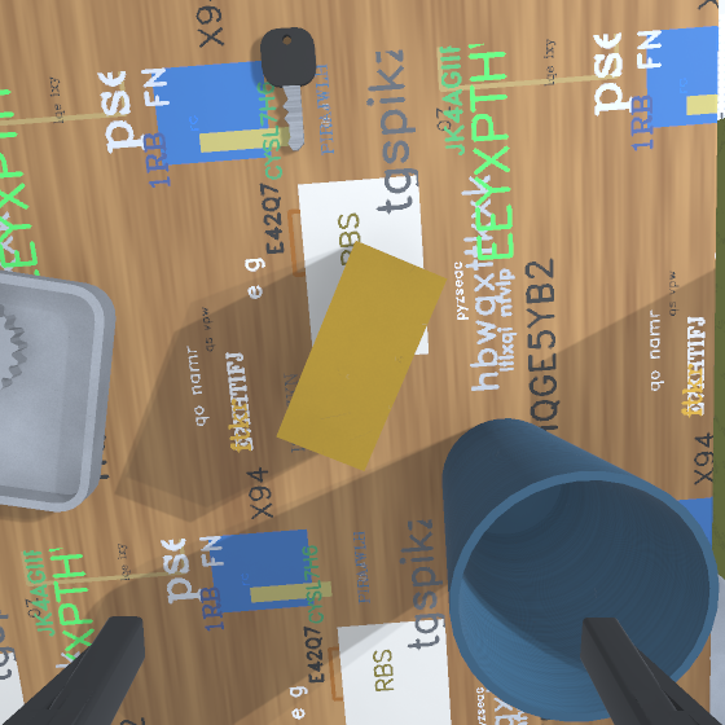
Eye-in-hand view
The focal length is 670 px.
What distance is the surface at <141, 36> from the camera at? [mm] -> 289 mm from the camera.
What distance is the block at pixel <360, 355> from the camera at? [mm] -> 255 mm from the camera.
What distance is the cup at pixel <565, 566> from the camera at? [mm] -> 289 mm from the camera.
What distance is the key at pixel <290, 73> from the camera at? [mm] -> 289 mm from the camera.
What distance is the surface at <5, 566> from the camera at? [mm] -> 328 mm from the camera.
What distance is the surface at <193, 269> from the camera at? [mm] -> 306 mm from the camera.
